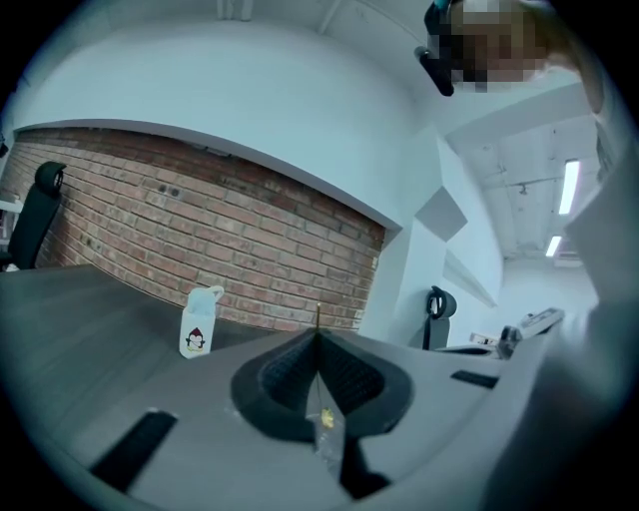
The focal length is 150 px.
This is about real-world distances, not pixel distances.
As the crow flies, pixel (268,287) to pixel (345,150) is 696 millimetres.
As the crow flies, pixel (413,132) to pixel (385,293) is 1181 millimetres.
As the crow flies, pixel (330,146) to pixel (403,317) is 868 millimetres.
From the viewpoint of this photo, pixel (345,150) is 589 millimetres away.
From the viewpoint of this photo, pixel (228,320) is 536 millimetres away.
